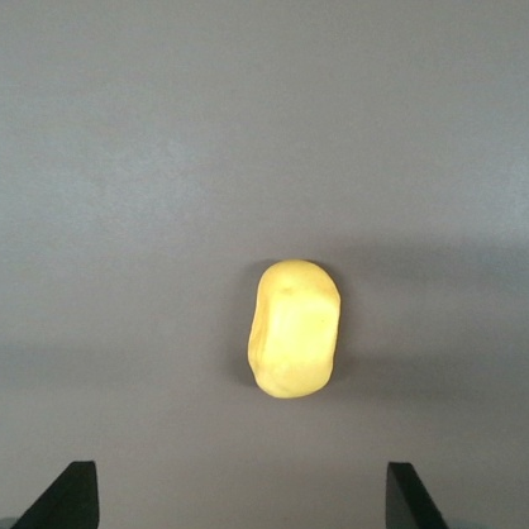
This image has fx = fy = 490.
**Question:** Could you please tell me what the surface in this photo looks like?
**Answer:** It is a plain, smooth grey surface.

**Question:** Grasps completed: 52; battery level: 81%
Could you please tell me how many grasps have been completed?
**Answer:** So far, 52 grasps have been completed.

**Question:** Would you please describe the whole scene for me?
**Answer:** A smooth, rounded yellow lump rests on an otherwise empty grey surface. Two dark gripper fingertips reach in at the bottom left and bottom right corners.

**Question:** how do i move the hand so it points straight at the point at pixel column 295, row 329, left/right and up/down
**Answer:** Right: 24 millimeters, up: 37 millimeters

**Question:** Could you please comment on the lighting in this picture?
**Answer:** The lighting is soft and somewhat dim, with faint shadows across the scene.

